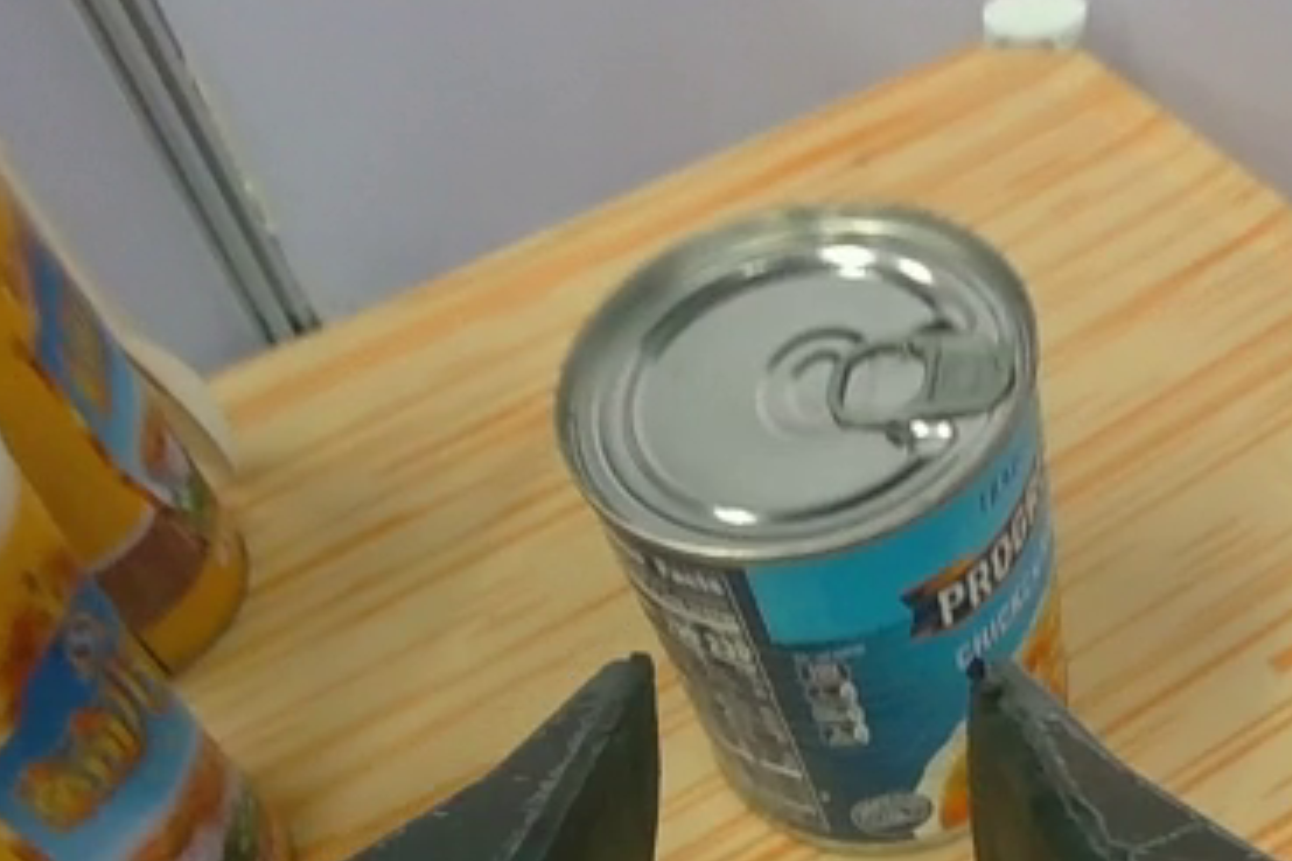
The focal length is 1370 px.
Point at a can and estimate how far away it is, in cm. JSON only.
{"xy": [800, 432], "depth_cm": 23.2}
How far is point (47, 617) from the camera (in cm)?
22.0
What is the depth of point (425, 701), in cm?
33.0
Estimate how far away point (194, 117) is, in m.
0.842
